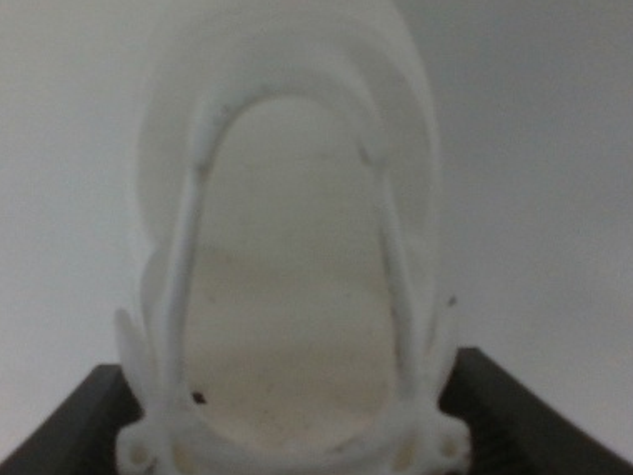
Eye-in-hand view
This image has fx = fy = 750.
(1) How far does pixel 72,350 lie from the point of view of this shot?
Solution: 17.1 cm.
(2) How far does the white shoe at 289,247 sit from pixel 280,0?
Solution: 4.7 cm.
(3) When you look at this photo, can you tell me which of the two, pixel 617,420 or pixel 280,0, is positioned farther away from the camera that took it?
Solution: Pixel 617,420.
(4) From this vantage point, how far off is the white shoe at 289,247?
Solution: 12.6 cm.
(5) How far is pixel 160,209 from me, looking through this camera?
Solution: 14.7 cm.
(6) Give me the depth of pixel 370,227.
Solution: 12.7 cm.
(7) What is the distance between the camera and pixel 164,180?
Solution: 14.5 cm.
